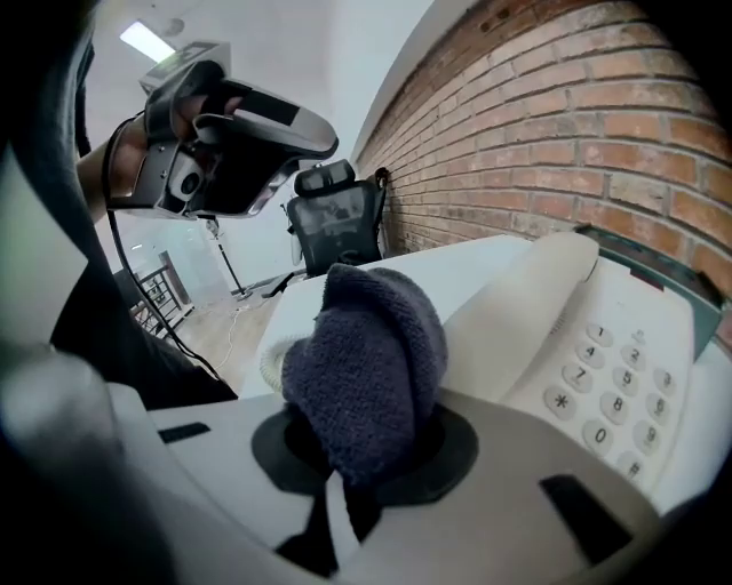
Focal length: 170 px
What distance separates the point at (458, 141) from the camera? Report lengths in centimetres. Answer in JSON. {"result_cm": 44.8}
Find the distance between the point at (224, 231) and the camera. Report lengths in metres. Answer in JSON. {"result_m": 2.165}
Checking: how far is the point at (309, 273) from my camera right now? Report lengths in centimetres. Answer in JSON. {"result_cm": 99.1}
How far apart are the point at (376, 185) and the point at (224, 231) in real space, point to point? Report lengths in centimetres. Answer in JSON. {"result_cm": 257.6}
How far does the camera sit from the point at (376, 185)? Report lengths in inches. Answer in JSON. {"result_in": 44.6}
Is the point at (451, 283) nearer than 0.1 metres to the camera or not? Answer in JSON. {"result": false}
